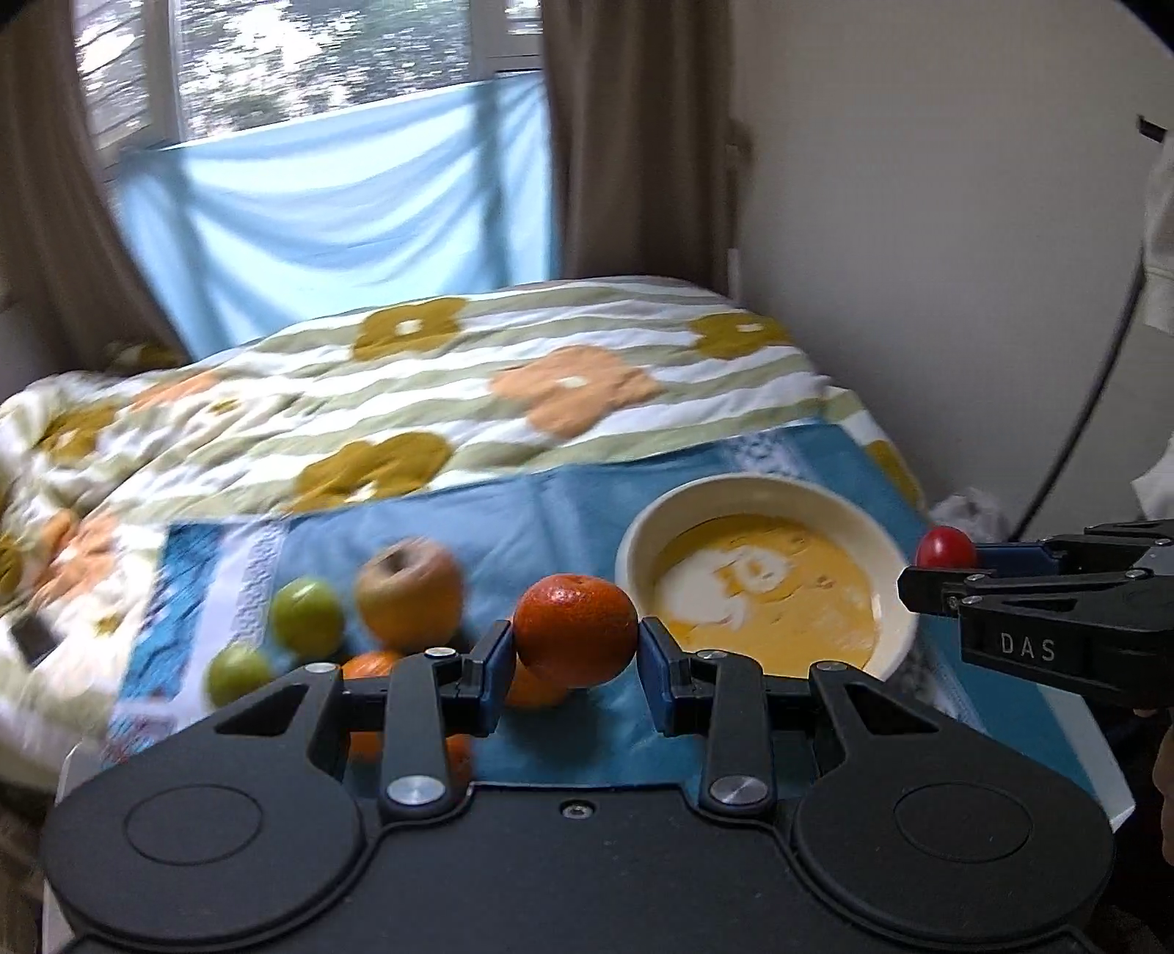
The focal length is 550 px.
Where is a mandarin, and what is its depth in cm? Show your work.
Location: (574, 630)
Opposite edges: (513, 631), (637, 631)
Apparent size = 637 - 513 = 124 px
Physical size: about 3.2 cm
Distance from the camera = focal length * physical size / apparent size = 550 * 3.2 / 124 = 14.2 cm
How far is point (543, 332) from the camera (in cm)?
112.0
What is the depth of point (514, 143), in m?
1.338
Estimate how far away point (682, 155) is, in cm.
129.4
